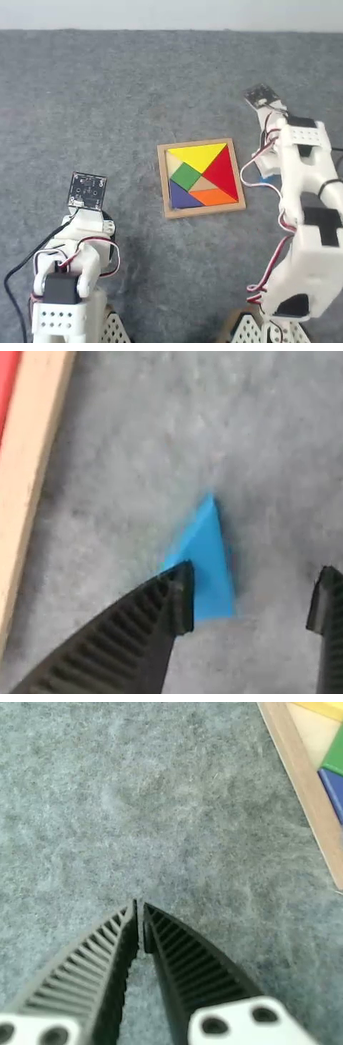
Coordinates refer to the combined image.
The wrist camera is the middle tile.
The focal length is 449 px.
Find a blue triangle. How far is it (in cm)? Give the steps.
Position in the image: (205, 562)
Edge pixels: (163, 566), (226, 553)
Apparent size = √((226 - 163)² + (566 - 553)²) = 64 px
True size ≈ 1.8 cm
Distance = focal length · true size / apparent size = 449 · 1.8 / 64 = 12.6 cm
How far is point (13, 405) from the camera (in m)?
0.105
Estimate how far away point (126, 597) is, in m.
0.108
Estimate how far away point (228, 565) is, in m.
0.130
